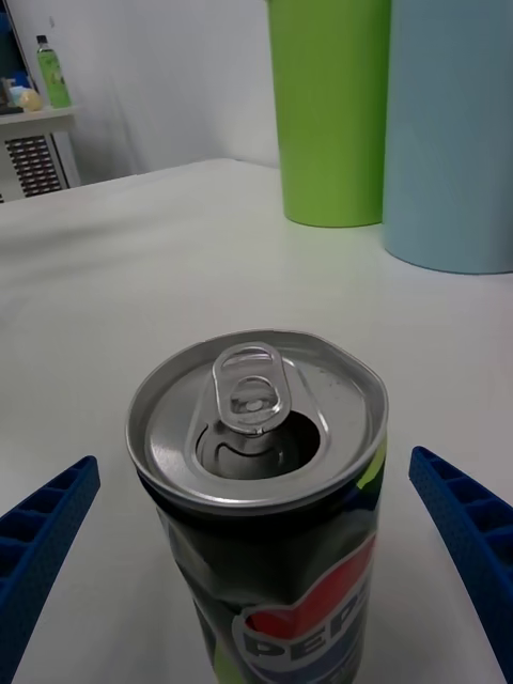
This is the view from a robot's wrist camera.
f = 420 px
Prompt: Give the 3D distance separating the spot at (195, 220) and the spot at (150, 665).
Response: 49.6cm

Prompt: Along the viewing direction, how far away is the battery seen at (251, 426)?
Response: This image doesn't seem to have a battery in it.

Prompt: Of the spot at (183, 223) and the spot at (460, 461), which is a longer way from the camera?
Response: the spot at (183, 223)

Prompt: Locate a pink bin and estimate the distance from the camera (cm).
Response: There isn't a pink bin in this view.

